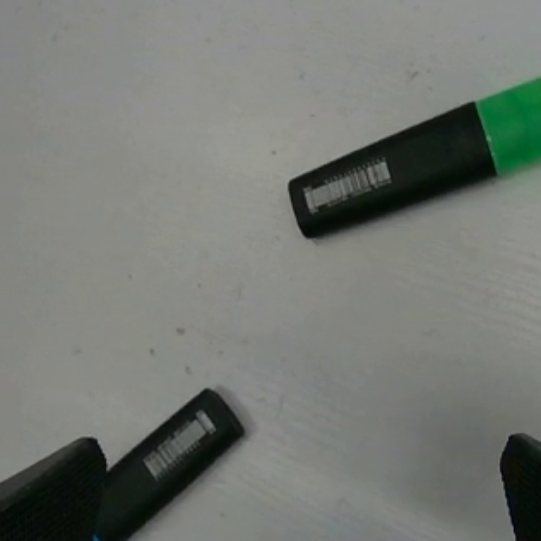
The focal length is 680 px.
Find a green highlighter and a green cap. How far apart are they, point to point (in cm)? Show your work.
Green highlighter: at (485, 139), depth ≈ 22.5 cm
Green cap: at (533, 118), depth ≈ 22.1 cm
Offset across the image ≈ 1.6 cm
Depth offset = 22.5 − 22.1 = 0.4 cm
Straight-line distance = √(offset across the image² + depth offset²) = √(1.6² + 0.4²) = 1.6 cm
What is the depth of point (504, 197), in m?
0.24
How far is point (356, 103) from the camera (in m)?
0.26
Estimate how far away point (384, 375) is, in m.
0.25
